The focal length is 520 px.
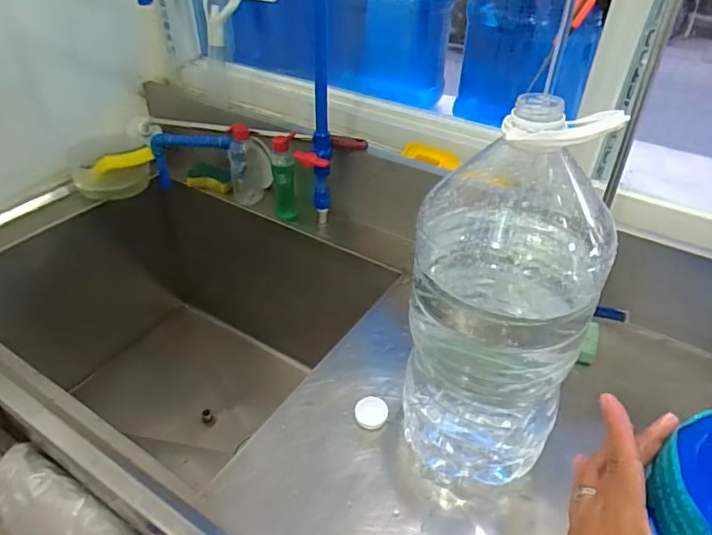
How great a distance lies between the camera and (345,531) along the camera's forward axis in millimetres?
535

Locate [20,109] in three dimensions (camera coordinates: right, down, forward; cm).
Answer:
(-59.8, -28.1, 92.1)

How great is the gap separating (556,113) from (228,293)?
1.12 metres

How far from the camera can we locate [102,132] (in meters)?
1.16

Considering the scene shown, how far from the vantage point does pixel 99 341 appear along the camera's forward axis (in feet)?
3.64

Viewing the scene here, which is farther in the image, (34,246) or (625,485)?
(34,246)

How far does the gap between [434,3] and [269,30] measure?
35.7 centimetres

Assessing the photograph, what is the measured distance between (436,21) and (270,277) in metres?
0.76

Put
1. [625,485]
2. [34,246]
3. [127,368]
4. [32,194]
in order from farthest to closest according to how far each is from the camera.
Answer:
[127,368] > [32,194] > [34,246] > [625,485]

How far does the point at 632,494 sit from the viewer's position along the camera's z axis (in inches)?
12.67

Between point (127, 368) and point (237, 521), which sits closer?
point (237, 521)

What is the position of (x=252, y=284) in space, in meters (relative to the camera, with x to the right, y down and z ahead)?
(-0.281, 0.047, 1.400)

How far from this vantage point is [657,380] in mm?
748

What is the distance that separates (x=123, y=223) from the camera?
1.07 metres

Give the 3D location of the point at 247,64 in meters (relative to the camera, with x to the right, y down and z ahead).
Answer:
(-0.237, -0.441, 1.124)

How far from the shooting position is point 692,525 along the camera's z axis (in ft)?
0.99

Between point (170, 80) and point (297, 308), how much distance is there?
2.172 feet

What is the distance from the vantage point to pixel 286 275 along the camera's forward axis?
142.0 centimetres

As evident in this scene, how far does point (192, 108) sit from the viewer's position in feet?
3.73

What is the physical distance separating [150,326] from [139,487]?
28.80 inches

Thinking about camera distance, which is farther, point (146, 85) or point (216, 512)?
point (146, 85)

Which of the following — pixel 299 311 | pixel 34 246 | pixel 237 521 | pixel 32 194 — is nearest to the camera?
pixel 237 521

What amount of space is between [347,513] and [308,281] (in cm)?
91.4
